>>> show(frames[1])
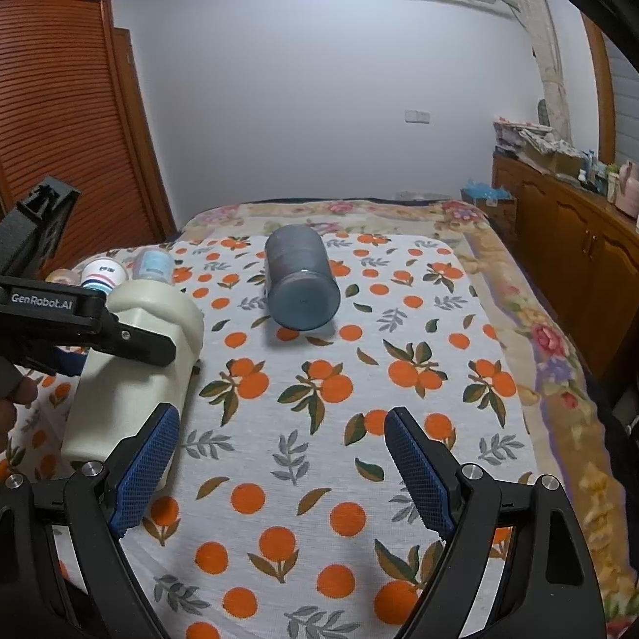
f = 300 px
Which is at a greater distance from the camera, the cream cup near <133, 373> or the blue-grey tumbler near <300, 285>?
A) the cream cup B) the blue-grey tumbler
B
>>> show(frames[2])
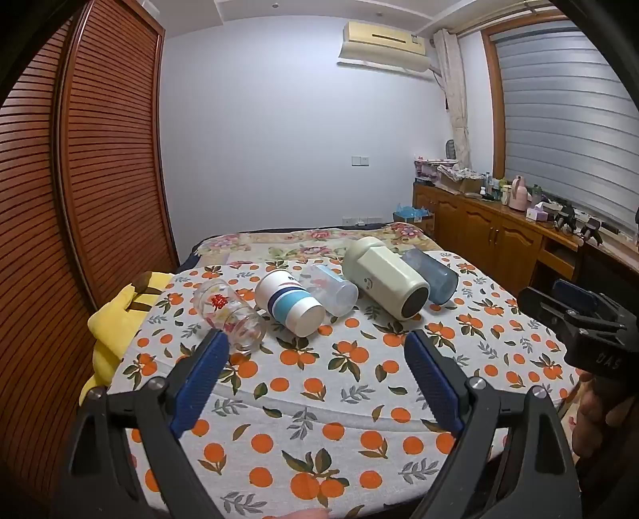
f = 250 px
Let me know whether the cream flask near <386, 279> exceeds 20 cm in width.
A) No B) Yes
A
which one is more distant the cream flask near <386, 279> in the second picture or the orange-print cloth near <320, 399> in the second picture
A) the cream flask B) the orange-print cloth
A
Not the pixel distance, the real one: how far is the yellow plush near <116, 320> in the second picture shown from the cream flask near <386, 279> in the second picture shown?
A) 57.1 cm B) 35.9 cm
A
